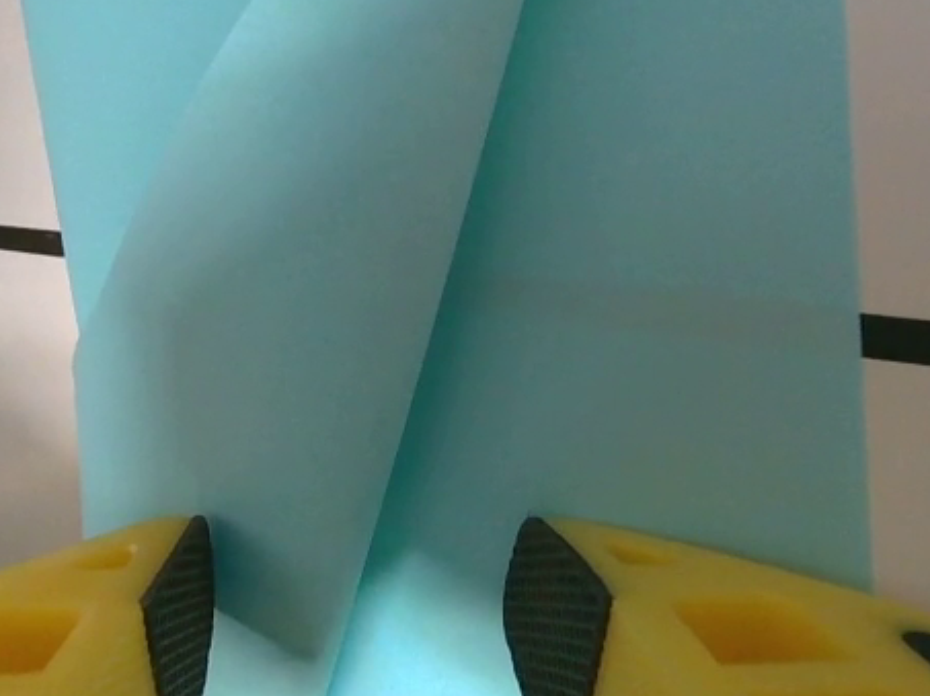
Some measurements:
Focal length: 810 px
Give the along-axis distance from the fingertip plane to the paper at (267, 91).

~1.8 cm

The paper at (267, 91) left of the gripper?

Yep

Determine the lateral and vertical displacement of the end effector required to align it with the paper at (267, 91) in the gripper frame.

Left by 1.2 cm, then up by 4.9 cm

